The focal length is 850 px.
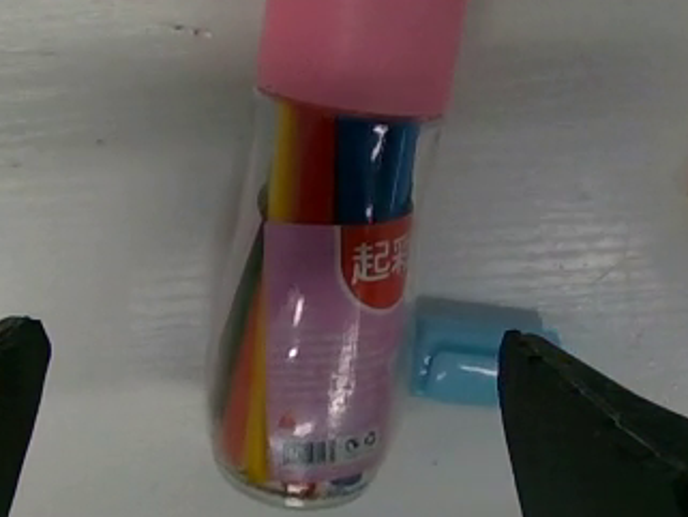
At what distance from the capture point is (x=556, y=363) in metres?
0.123

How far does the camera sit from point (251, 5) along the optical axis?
0.196m

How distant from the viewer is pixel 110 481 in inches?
9.42

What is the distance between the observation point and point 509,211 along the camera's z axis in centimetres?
22.3

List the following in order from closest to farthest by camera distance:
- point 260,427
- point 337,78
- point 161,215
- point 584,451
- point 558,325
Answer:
point 584,451 < point 337,78 < point 260,427 < point 161,215 < point 558,325

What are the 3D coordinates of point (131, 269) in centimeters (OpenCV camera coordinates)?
(-5.5, 0.3, 21.6)

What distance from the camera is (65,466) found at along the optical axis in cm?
23.6

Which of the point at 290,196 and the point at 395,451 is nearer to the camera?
the point at 290,196

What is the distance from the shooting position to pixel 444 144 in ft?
0.701

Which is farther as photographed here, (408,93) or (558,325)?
(558,325)

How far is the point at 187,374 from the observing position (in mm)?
229

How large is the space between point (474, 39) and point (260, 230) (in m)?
0.072

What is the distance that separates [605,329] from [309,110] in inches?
4.55

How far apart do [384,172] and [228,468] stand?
0.261 ft

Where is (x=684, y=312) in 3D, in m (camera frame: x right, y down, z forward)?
(0.095, 0.015, 0.240)

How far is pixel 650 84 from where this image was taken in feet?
0.703

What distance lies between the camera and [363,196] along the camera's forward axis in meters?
0.177

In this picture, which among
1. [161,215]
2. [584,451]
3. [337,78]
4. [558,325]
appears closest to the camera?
[584,451]

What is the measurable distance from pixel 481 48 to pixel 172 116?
77mm

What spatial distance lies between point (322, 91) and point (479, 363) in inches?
3.54

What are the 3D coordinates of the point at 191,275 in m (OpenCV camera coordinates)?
(-0.040, 0.004, 0.219)

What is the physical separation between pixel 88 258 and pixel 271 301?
60 mm

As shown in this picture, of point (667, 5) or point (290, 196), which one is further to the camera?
point (667, 5)
